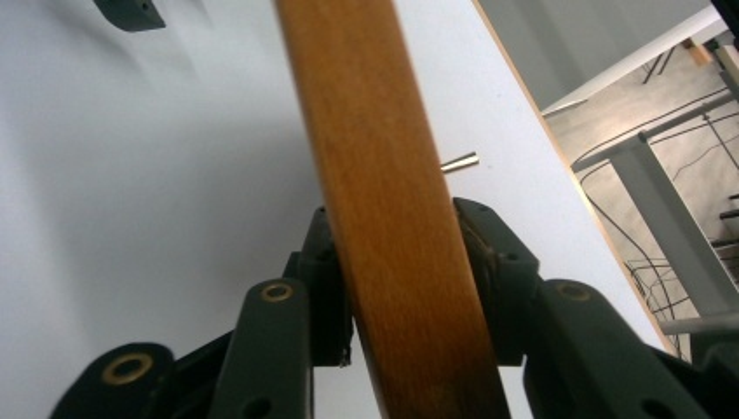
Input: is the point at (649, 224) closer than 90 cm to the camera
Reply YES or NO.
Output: NO
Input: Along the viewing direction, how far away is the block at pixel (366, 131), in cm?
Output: about 7.4 cm
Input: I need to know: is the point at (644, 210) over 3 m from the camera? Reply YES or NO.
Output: NO
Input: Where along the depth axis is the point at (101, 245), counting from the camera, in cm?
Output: about 15.6 cm
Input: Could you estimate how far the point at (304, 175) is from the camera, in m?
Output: about 0.224 m
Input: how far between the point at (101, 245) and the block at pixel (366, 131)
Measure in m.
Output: about 0.140 m
